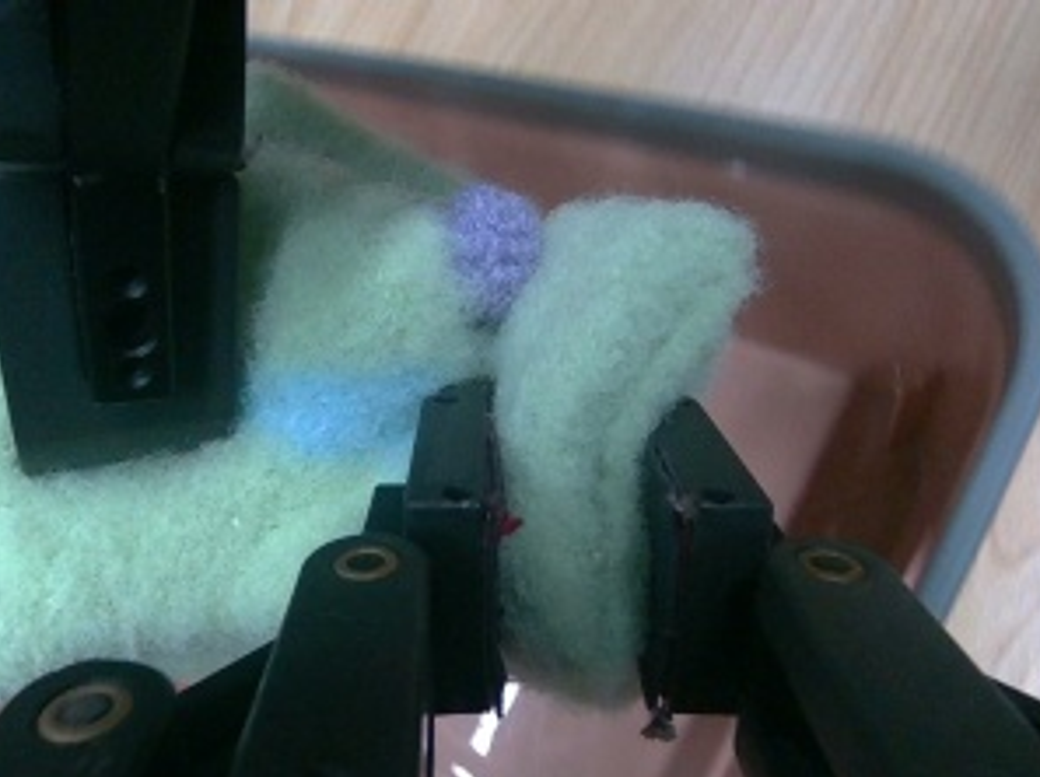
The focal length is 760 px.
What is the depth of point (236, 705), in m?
0.063
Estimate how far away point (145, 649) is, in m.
0.094
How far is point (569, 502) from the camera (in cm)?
8.6
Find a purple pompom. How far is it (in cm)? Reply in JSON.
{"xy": [495, 232], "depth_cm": 9.0}
